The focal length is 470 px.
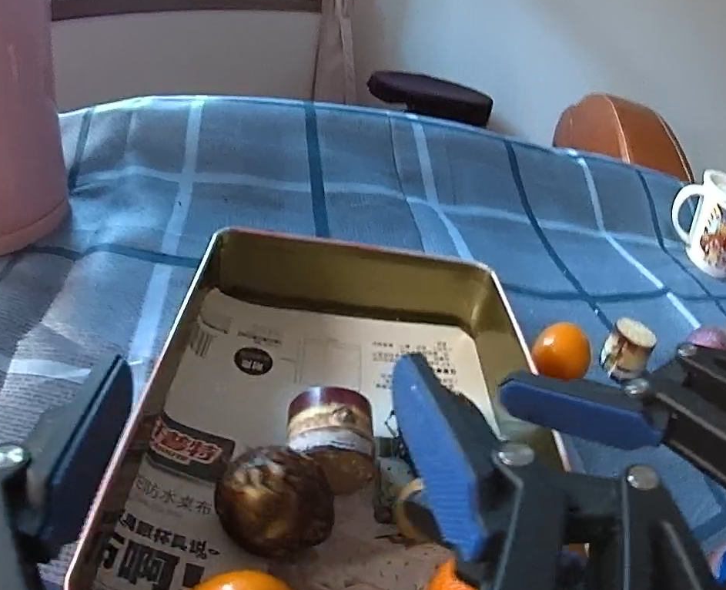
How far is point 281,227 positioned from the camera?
1.084ft

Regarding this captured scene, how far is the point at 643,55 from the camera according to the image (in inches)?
75.27

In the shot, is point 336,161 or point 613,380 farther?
point 336,161

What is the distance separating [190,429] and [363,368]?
92 mm

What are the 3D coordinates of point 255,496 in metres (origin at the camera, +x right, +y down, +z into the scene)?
(-0.030, 0.063, 0.133)

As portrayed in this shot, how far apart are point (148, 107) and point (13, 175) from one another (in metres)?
0.162

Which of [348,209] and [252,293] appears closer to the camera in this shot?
[252,293]

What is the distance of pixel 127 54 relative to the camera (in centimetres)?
106.6

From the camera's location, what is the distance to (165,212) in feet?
1.011

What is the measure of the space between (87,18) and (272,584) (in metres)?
1.263

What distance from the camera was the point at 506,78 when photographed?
7.334ft

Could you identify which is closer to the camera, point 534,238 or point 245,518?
point 245,518

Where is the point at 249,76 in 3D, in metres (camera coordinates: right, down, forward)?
(-0.433, -0.879, 1.710)

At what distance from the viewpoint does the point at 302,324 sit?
9.86 inches

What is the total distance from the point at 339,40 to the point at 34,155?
2242mm

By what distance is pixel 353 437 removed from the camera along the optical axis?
159 mm

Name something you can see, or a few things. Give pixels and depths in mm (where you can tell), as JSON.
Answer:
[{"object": "gold tin tray", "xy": [497, 299], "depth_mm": 233}, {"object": "brown round fruit", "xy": [274, 499], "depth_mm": 134}, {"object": "printed mug", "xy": [720, 222]}]

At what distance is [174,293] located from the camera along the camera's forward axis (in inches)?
9.69
